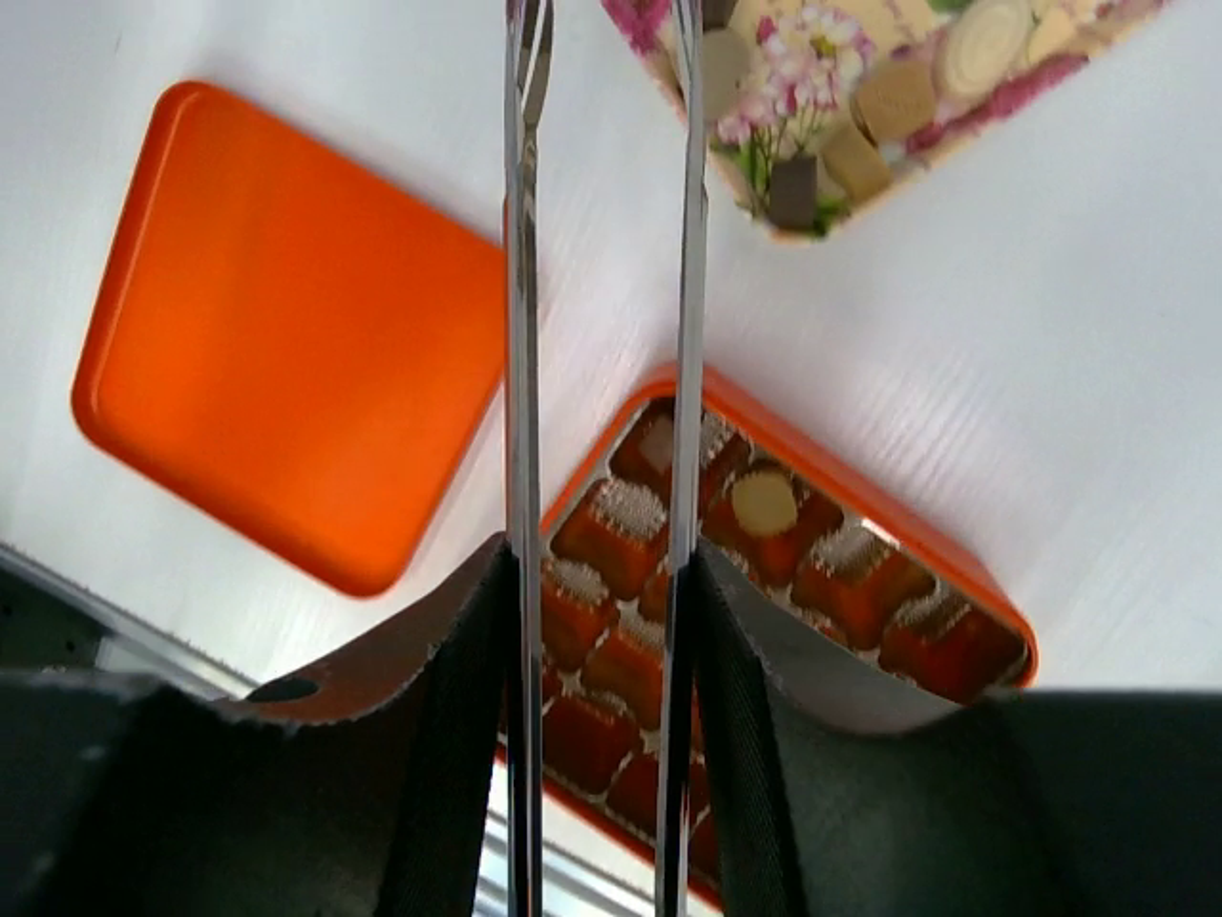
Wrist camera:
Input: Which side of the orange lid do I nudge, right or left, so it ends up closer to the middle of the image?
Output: left
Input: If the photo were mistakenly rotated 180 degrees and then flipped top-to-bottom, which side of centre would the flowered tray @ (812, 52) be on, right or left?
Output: left
